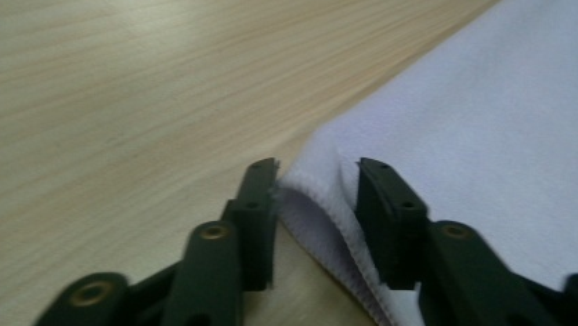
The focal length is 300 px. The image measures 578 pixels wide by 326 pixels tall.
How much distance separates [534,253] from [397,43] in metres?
0.131

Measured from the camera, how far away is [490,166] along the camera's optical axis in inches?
5.54

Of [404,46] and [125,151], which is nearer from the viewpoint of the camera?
[125,151]

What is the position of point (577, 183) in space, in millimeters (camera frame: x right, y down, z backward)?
(145, 10, -150)

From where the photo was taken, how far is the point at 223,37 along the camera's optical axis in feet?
0.510

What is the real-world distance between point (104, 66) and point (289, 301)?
0.127 metres

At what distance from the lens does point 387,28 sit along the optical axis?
0.188m

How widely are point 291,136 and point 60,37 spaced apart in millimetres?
114

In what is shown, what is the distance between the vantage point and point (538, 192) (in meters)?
0.139

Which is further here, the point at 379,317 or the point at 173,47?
the point at 173,47

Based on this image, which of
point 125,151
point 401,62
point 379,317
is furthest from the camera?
point 401,62

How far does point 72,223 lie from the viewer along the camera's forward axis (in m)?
0.102

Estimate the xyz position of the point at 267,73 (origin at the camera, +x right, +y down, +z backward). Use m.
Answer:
(-0.011, -0.045, -0.151)

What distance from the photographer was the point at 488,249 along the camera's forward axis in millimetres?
63

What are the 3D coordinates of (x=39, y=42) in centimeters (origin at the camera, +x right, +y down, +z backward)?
(-11.0, -5.4, -13.2)

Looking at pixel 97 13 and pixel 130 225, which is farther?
pixel 97 13

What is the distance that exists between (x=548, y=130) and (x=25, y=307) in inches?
9.67

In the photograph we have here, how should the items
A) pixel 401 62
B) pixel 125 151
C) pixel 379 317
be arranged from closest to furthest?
1. pixel 379 317
2. pixel 125 151
3. pixel 401 62

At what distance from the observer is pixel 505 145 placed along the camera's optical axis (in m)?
0.154

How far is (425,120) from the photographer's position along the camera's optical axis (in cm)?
14.7

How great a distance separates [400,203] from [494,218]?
0.075 meters

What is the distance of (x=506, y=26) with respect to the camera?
0.683 ft

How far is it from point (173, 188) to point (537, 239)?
146mm
